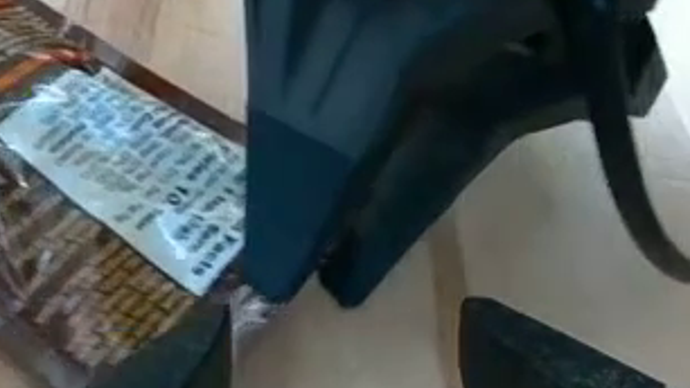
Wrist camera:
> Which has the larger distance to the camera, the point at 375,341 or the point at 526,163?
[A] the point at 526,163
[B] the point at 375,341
A
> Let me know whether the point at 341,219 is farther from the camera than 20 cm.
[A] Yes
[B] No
B
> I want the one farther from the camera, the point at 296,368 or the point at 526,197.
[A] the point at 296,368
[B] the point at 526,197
B
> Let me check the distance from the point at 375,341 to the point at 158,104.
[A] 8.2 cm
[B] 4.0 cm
A
